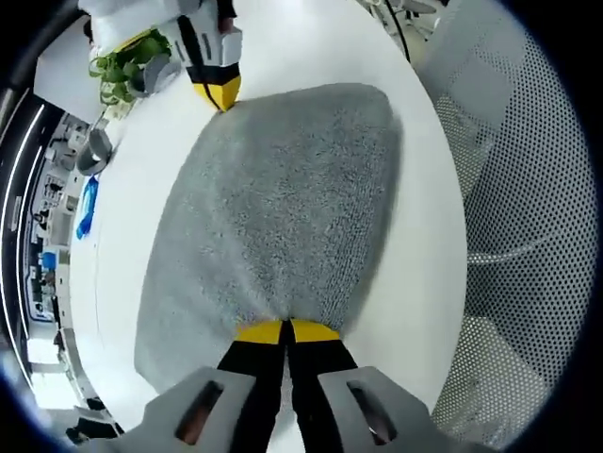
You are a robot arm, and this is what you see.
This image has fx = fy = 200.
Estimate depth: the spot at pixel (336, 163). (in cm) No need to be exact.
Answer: 13 cm
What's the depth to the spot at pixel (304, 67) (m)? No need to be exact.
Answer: 0.17 m
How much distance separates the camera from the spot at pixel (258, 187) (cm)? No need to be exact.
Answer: 14 cm
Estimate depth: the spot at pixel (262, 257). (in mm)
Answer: 130 mm
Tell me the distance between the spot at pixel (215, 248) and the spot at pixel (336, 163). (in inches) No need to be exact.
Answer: 4 in
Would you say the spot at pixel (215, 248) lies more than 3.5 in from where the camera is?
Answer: Yes
